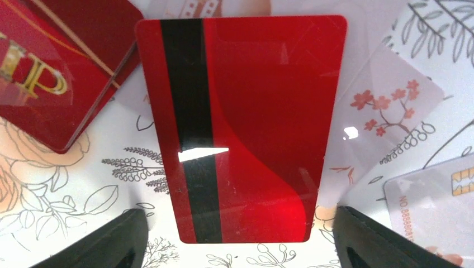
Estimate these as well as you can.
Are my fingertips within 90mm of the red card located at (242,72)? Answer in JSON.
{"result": true}
